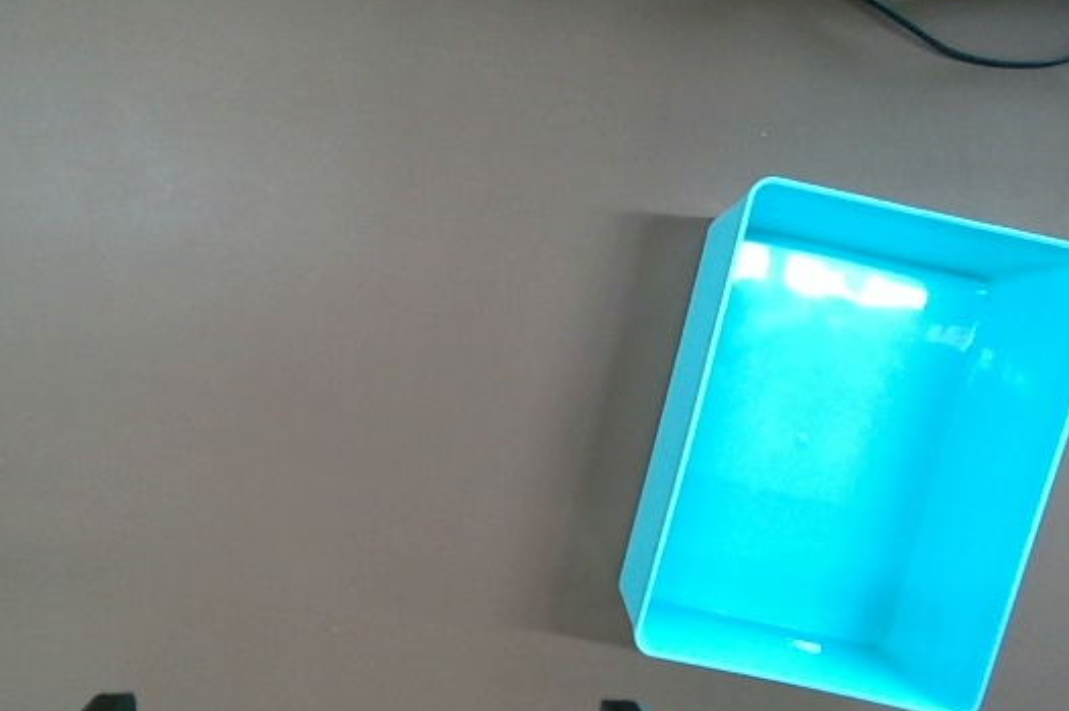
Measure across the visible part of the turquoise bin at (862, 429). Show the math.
Real span: about 31.9 cm
Edges: (804, 685), (910, 207)
Apparent span = sqrt((910 - 804)^2 + (685 - 207)^2) = 490 px
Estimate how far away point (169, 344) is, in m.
0.614
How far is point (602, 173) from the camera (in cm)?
59.1
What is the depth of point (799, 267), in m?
0.591
